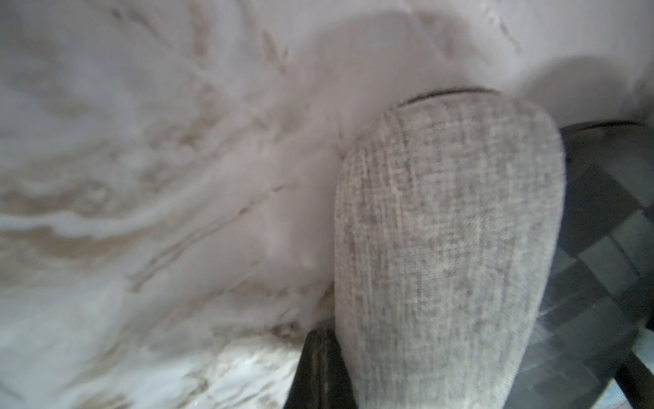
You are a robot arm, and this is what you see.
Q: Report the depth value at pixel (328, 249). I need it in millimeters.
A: 79 mm
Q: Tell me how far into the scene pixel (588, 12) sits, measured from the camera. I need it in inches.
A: 2.9 in
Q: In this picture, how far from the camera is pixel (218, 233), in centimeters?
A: 6.8 cm
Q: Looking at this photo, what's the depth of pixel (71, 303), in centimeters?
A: 6.4 cm
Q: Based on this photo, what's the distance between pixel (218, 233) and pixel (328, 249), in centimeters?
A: 3.5 cm
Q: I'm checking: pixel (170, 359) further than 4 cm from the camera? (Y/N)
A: Y
